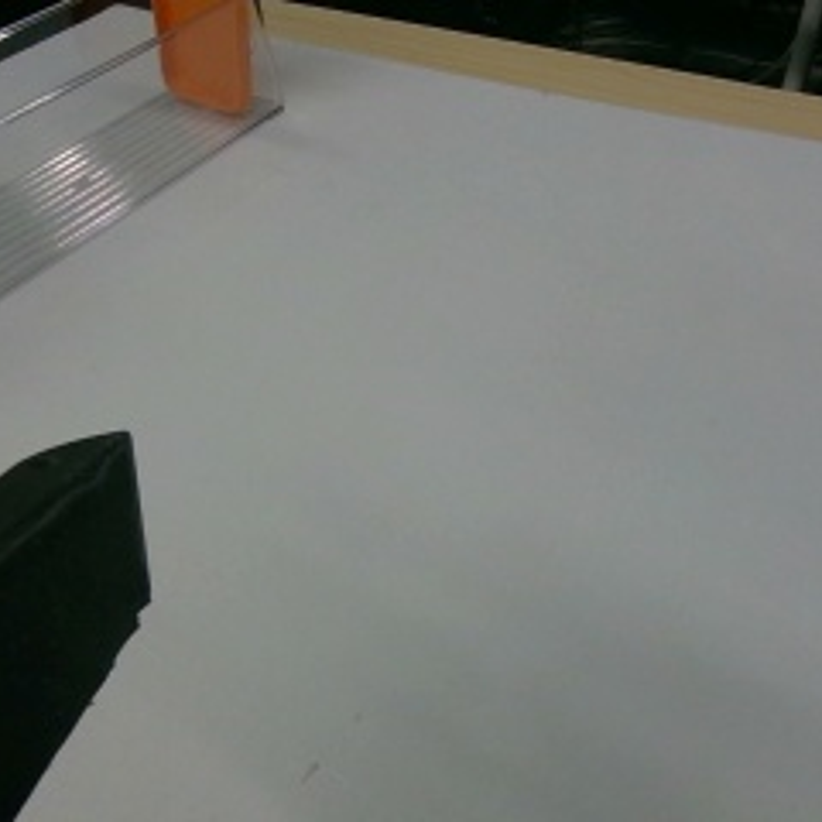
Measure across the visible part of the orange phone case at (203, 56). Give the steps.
Actual size ≈ 5.4 cm
Edge pixels: (162, 56), (251, 56)
Apparent size = 251 − 162 = 89 px
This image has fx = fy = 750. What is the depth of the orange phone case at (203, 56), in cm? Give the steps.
Depth = focal length × actual size ÷ apparent size = 750 × 5.4 ÷ 89 = 45.5 cm
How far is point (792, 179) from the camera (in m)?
0.37
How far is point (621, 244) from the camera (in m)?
0.35
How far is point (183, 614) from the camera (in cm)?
24.6
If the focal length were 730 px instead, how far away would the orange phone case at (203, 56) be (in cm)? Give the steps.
Depth = focal length × actual size ÷ apparent size = 730 × 5.4 ÷ 89 = 44.3 cm
